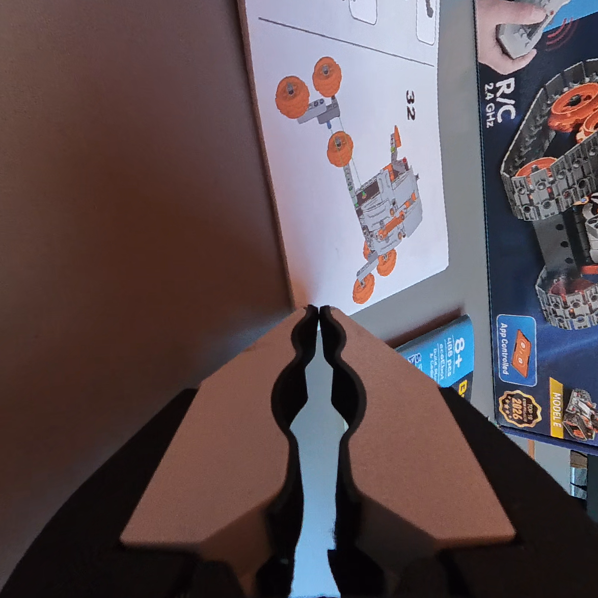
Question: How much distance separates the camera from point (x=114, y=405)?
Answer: about 4.3 inches

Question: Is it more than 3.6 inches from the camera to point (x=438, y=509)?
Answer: no

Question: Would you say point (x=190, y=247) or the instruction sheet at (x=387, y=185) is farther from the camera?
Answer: the instruction sheet at (x=387, y=185)

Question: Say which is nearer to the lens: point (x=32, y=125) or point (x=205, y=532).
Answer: point (x=205, y=532)

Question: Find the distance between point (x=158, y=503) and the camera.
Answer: about 2.7 inches

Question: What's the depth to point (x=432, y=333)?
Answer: about 8.6 inches

